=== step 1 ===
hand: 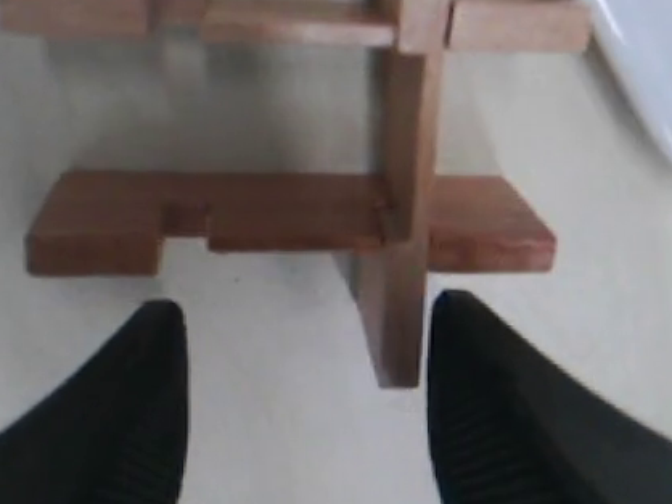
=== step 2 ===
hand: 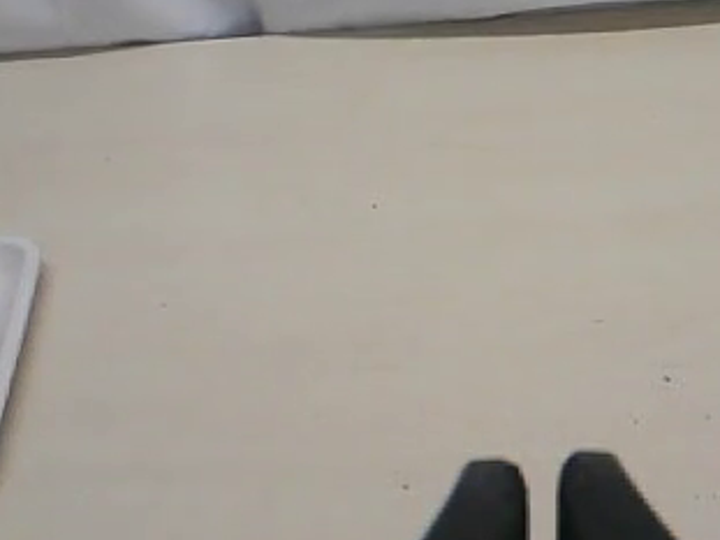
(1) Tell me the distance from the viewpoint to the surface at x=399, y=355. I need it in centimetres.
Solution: 45 cm
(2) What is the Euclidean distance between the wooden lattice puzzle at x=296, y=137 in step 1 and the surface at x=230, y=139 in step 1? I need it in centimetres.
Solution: 1 cm
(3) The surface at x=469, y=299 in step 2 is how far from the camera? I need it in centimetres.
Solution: 47 cm
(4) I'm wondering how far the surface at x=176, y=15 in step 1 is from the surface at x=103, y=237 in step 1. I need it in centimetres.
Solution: 3 cm
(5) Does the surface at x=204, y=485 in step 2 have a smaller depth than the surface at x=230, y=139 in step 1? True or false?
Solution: false
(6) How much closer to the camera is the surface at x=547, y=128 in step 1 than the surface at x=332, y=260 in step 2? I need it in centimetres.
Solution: 38 cm
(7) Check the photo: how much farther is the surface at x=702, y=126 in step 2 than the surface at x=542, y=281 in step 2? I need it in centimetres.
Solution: 8 cm
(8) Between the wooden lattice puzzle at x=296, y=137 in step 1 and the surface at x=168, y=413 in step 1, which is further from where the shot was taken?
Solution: the wooden lattice puzzle at x=296, y=137 in step 1
